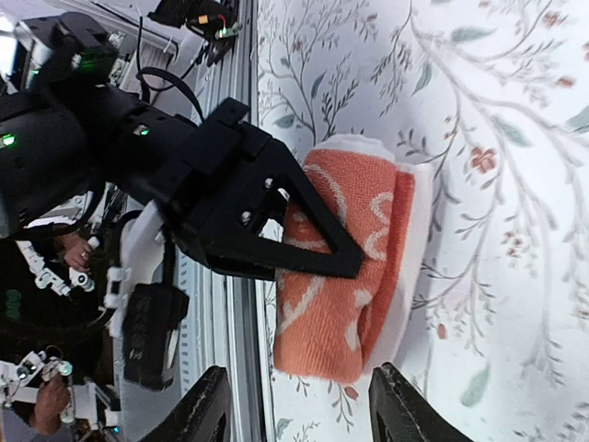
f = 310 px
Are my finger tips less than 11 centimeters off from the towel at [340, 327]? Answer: yes
